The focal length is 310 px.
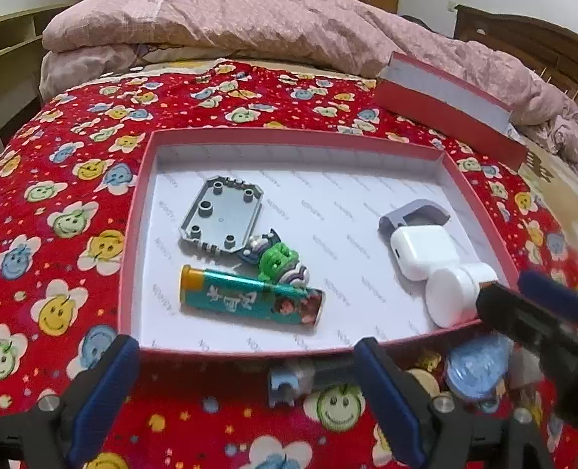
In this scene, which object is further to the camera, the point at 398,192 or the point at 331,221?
the point at 398,192

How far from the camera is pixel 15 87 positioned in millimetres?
1064

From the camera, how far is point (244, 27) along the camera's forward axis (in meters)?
0.60

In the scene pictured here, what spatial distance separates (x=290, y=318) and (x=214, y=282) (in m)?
0.05

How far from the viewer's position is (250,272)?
19.3 cm

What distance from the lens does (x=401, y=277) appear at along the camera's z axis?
0.708 ft

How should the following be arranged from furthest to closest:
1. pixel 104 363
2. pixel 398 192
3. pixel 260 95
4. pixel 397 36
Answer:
1. pixel 397 36
2. pixel 260 95
3. pixel 398 192
4. pixel 104 363

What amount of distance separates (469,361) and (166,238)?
0.22m

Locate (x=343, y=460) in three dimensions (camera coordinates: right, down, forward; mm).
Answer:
(34, 120, 134)

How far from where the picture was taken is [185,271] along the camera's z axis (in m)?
0.16

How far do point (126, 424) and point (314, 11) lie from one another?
878 mm

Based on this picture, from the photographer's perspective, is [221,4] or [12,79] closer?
[221,4]

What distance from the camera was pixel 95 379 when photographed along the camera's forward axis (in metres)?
0.07

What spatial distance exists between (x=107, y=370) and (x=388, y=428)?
0.09m

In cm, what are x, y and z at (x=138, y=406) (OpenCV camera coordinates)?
(-7.7, 9.1, 13.0)

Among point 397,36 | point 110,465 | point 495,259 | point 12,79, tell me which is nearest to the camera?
point 110,465

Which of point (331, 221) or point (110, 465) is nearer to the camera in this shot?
point (110, 465)

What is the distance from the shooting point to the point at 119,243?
188 millimetres

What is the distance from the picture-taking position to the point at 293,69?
62.8 cm

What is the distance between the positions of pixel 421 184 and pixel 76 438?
32.6 cm

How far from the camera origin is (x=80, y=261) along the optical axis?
17.2 centimetres

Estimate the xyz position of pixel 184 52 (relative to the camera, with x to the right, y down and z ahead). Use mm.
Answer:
(-228, -433, 606)

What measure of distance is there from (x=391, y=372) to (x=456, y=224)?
0.23 m
